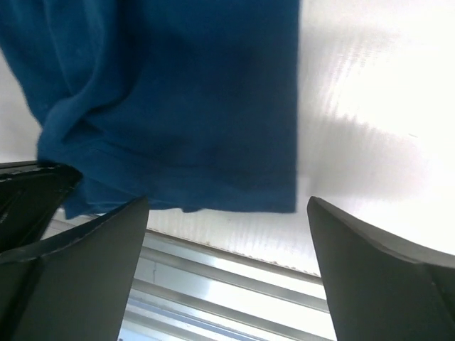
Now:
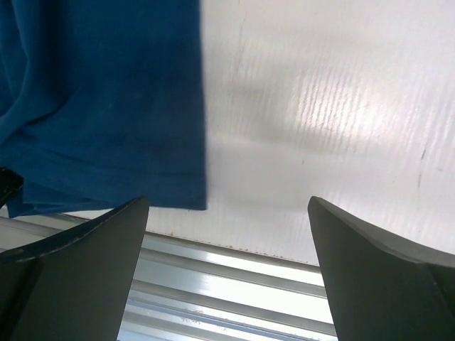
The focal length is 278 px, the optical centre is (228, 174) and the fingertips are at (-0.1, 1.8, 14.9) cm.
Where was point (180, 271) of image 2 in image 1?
[198, 279]
